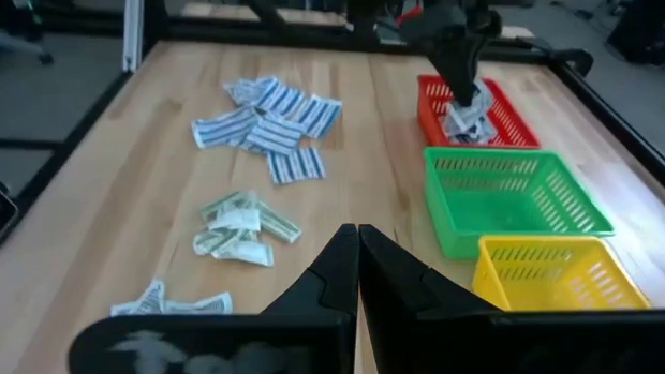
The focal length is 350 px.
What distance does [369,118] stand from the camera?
49.3 cm

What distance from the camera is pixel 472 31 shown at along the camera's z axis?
0.352 metres

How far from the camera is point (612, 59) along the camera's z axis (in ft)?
9.187

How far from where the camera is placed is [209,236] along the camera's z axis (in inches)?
12.69

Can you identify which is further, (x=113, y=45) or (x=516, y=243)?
(x=113, y=45)

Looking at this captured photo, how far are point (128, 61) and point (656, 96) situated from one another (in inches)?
127.69

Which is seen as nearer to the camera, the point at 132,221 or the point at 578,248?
the point at 578,248

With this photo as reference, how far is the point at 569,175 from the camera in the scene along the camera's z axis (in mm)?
354

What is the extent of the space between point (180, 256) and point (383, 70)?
0.447 m

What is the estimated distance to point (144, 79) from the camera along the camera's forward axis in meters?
0.517

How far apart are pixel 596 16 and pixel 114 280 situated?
15.135ft

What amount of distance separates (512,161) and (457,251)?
13.2 centimetres

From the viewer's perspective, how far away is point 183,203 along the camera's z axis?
360 millimetres

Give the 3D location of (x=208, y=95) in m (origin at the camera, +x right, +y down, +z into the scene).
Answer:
(-0.179, -0.132, 0.500)

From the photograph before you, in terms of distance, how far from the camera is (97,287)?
0.951 feet

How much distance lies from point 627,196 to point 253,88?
508 millimetres

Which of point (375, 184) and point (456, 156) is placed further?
point (375, 184)

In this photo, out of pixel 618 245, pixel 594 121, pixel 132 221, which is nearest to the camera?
pixel 132 221

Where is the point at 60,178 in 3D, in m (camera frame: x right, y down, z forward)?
(-0.291, -0.009, 0.369)

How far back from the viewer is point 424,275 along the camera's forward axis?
0.071 meters

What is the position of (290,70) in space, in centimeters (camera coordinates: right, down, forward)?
(-7.0, -19.3, 57.2)

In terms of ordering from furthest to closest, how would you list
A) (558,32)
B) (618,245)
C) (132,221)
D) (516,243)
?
(558,32) → (618,245) → (132,221) → (516,243)

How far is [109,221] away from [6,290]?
3.51 inches
